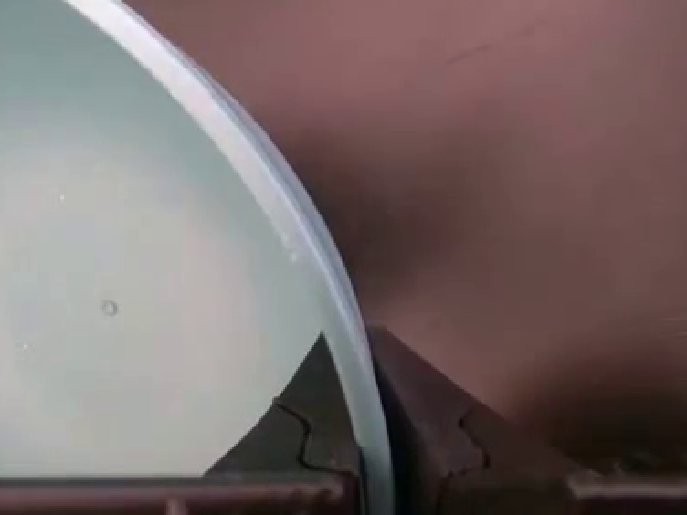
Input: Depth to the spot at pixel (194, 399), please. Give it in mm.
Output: 132 mm
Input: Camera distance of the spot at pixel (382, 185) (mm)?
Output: 194 mm
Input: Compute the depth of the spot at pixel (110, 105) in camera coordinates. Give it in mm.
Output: 110 mm
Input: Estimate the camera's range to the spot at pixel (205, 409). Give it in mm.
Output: 132 mm
